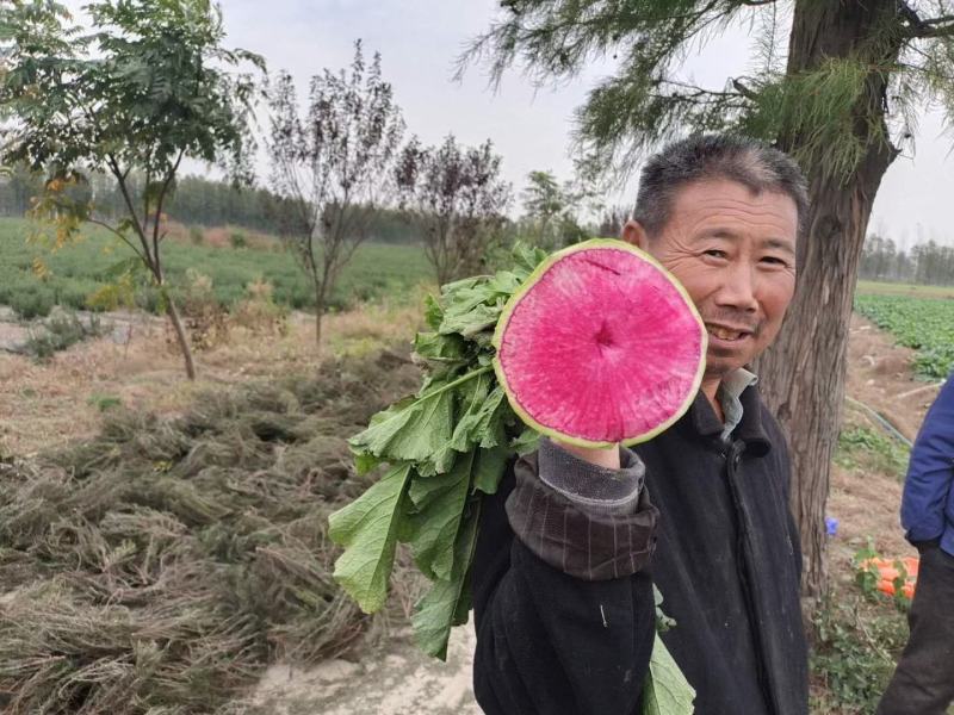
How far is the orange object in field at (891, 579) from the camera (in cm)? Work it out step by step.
Endpoints: (860, 565), (918, 565)
Physical size ≈ 36.2 cm
Size in pixels = 918 − 860 = 58 px
Focal length ≈ 630 px
Depth = focal length × physical size ÷ size in pixels = 630 × 36.2 ÷ 58 = 393.2 cm
